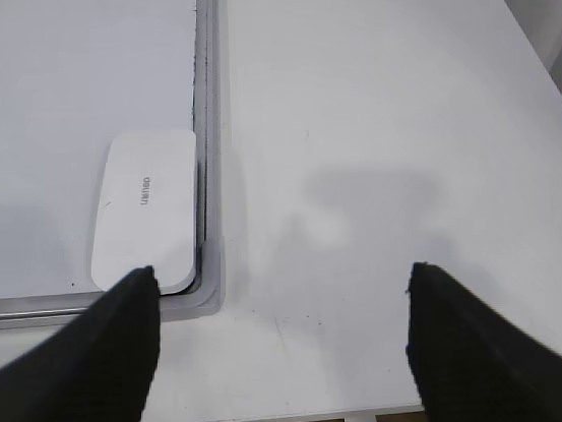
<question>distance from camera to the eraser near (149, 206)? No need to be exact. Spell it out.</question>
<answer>Thirty-two centimetres.</answer>
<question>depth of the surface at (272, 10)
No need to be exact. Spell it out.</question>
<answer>Fifty-one centimetres.</answer>
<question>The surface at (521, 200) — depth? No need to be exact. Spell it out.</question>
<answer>Thirty-seven centimetres.</answer>
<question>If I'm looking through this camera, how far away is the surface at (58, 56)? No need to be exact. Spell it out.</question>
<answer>Forty-six centimetres.</answer>
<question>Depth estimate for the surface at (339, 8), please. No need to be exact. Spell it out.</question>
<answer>Fifty-one centimetres.</answer>
